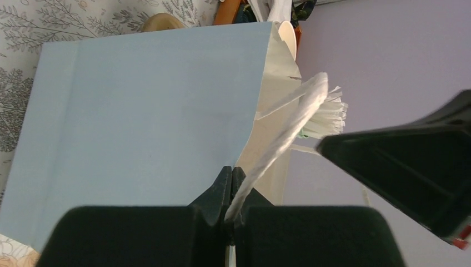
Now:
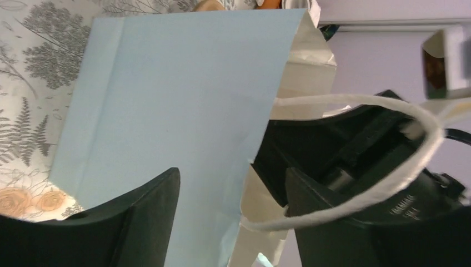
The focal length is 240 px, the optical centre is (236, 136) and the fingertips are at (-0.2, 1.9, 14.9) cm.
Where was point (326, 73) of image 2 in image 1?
[290, 85]
